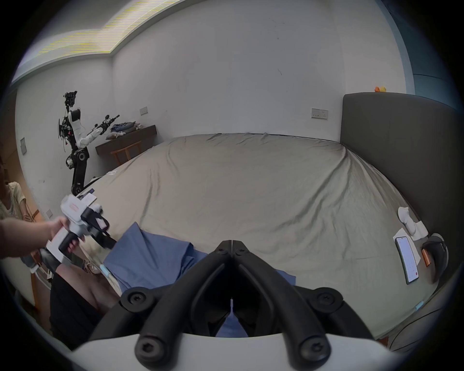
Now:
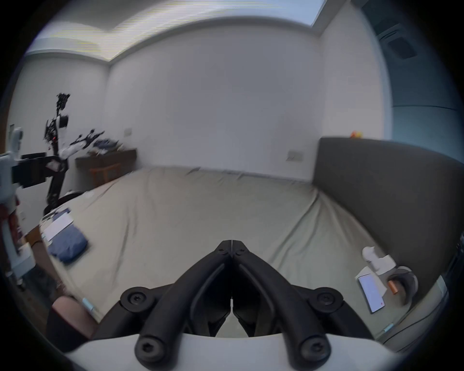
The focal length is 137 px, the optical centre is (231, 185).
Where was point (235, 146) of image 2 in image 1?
[255, 107]
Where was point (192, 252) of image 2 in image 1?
[217, 206]
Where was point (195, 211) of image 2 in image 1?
[219, 169]
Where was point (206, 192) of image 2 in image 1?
[229, 152]
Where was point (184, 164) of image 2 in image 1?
[205, 131]
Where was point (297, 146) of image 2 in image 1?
[320, 103]
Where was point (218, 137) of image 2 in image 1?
[237, 100]
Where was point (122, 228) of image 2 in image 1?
[144, 193]
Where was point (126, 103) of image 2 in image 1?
[137, 85]
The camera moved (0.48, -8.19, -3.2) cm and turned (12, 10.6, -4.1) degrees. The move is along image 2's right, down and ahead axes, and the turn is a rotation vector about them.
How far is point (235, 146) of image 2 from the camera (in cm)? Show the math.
In image 1: (255, 107)
Lens distortion: too large to triangulate
Depth by eye ≈ 140.3 cm
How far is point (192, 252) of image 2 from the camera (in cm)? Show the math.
In image 1: (217, 206)
Lens distortion: too large to triangulate
Depth by eye ≈ 42.6 cm
